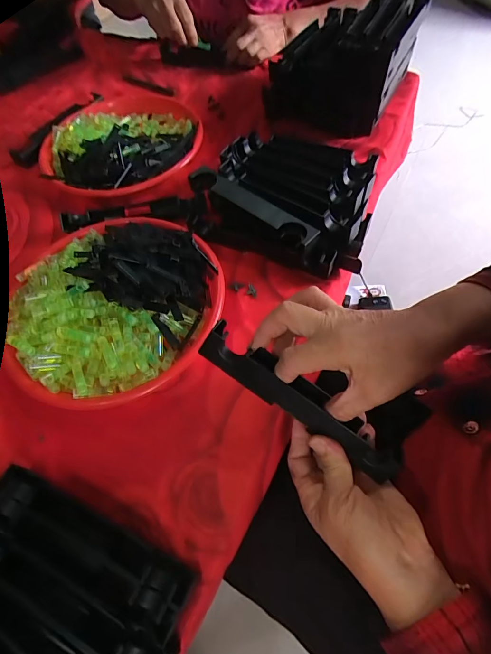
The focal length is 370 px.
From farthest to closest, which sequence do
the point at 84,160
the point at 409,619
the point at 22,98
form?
the point at 22,98, the point at 84,160, the point at 409,619

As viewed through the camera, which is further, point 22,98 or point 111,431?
point 22,98

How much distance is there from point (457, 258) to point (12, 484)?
4.063ft

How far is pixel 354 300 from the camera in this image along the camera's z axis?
2.956 feet

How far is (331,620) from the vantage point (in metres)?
0.367

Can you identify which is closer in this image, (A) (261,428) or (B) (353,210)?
(A) (261,428)

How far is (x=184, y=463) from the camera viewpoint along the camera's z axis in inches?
13.92

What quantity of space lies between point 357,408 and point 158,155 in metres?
0.464

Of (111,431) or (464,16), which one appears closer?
(111,431)

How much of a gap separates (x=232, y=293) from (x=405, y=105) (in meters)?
0.482

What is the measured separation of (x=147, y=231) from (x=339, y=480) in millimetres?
355

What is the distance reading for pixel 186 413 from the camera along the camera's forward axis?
375 mm

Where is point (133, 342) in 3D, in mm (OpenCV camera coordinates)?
(-118, 16, 389)

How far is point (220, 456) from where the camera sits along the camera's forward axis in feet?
1.158

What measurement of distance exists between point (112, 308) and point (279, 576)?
1.105 ft

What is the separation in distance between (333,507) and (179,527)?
141mm

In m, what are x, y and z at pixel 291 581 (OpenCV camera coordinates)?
(0.048, 0.265, 0.382)

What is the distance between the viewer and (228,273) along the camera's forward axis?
1.525ft

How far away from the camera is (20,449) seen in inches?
14.72

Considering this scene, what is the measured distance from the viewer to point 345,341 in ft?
0.910

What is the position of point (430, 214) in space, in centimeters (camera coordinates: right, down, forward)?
(63.1, -38.5, 125.3)

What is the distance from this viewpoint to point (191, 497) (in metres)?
0.340

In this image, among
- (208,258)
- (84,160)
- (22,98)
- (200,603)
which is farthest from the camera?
(22,98)
